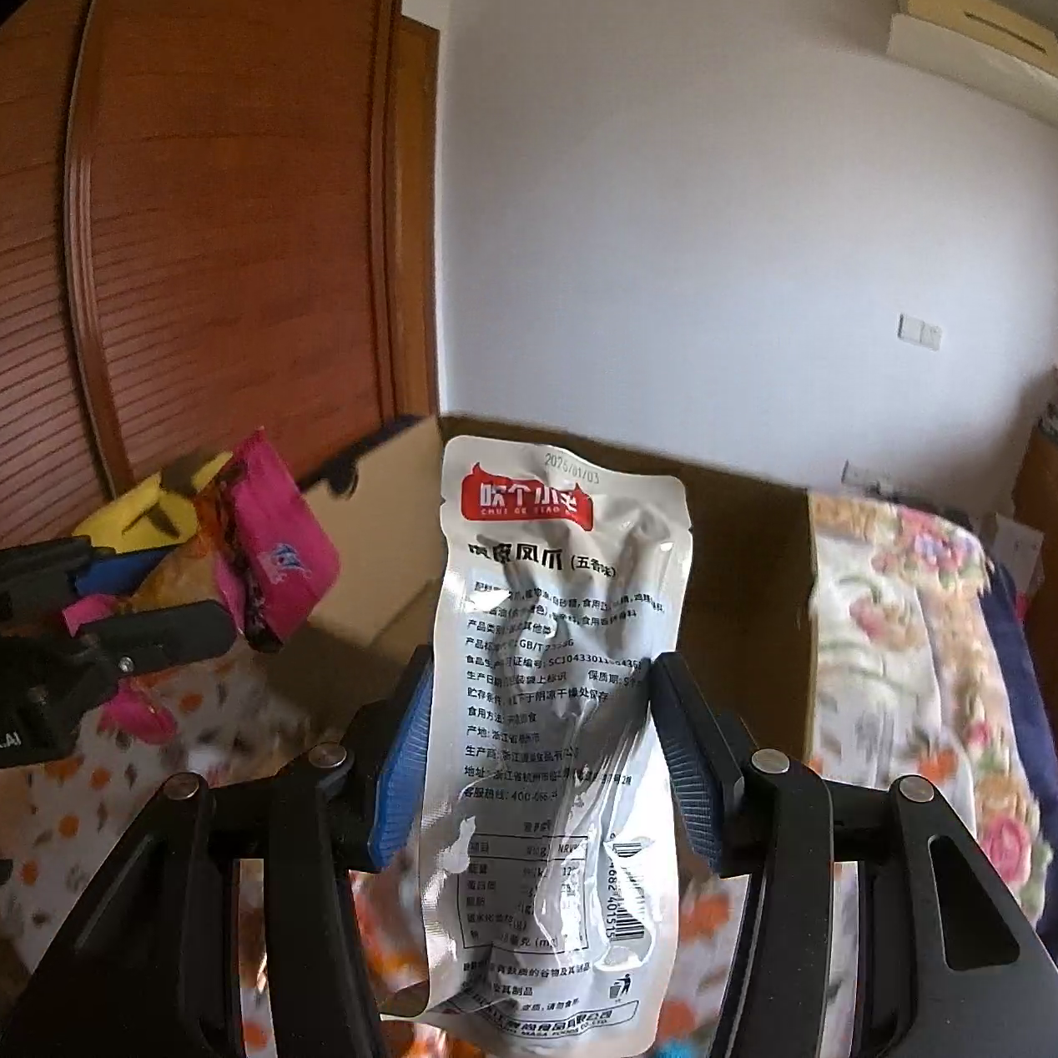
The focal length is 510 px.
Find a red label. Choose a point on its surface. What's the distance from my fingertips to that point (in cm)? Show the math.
Where the fingertips would meet: at (552, 667), depth ~ 12.9 cm
Red label: at (493, 498), depth ~ 13.8 cm
Forward = object depth - fingertip depth = 13.8 - 12.9 = 0.9 cm
Right of the fingertips ~ -1.6 cm
Down from the fingertips ~ -4.4 cm
Straight-line distance = sqrt(forward**2 + right**2 + down**2) = sqrt(0.9**2 + (-1.6)**2 + (-4.4)**2) = 4.8 cm
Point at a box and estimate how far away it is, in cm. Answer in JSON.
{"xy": [317, 672], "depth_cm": 24.3}
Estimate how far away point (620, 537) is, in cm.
13.8
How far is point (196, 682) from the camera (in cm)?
30.4
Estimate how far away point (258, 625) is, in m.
0.140
